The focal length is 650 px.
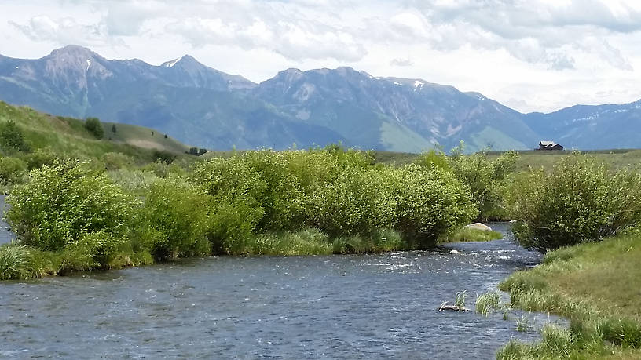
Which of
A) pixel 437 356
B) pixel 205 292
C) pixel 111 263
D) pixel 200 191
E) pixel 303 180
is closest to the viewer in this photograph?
pixel 437 356

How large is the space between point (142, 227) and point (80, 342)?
23822 mm

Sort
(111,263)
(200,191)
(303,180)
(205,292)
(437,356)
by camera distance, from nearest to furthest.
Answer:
(437,356)
(205,292)
(111,263)
(200,191)
(303,180)

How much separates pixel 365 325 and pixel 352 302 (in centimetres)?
590

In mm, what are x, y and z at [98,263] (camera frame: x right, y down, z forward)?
(-15184, 5697, 44156)

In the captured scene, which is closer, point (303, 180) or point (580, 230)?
point (580, 230)

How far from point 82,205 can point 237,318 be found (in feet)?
56.9

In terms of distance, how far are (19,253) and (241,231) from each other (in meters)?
20.9

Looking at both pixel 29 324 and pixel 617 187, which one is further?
pixel 617 187

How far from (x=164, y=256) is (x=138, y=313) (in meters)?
20.4

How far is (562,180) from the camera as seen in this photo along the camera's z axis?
51.0 m

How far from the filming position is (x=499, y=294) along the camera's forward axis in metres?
36.8

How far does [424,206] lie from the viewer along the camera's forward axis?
64.7 meters

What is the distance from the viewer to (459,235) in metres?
78.0

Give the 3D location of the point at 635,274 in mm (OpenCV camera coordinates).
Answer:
(16464, 4962, 33688)

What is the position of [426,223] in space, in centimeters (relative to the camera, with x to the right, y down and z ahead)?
(1085, 452, 6625)

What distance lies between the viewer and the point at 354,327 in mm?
30000

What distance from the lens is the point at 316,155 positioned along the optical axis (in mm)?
72875

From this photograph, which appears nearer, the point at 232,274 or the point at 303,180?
the point at 232,274

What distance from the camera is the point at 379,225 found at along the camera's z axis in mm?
63219

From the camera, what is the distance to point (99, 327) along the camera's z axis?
2811 centimetres

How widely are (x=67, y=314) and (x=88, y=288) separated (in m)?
6.81

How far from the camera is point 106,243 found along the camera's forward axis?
43.2m
